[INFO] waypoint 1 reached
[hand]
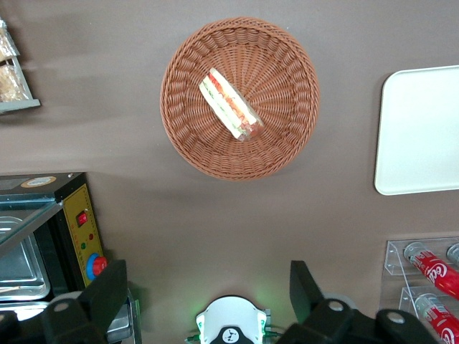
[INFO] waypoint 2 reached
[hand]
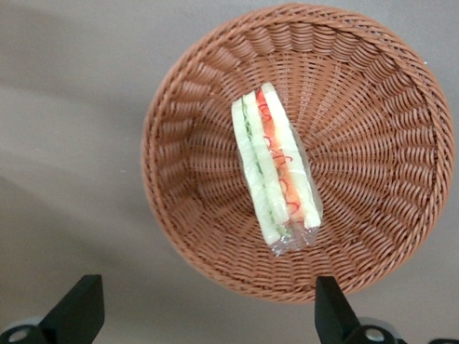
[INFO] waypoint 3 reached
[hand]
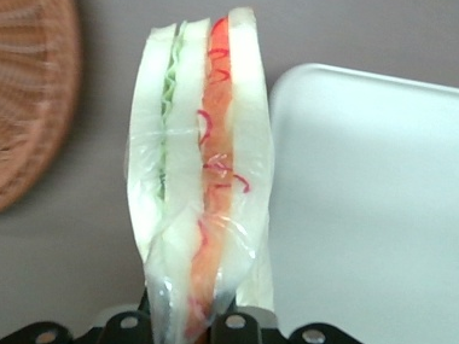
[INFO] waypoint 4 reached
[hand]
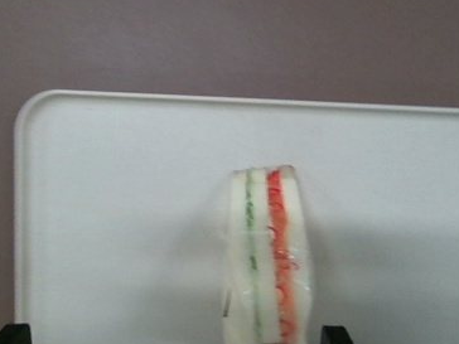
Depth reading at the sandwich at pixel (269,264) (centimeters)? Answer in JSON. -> {"estimate_cm": 32.1}
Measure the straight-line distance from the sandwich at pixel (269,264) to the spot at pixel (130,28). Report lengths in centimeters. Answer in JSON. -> {"estimate_cm": 20.4}
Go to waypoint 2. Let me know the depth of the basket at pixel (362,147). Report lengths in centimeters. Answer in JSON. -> {"estimate_cm": 36.4}
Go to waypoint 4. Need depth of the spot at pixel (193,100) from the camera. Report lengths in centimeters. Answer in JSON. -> {"estimate_cm": 37.4}
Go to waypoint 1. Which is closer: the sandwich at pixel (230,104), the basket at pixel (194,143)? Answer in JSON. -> {"estimate": "sandwich"}
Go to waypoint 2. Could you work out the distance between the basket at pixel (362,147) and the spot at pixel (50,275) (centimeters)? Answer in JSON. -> {"estimate_cm": 41.4}
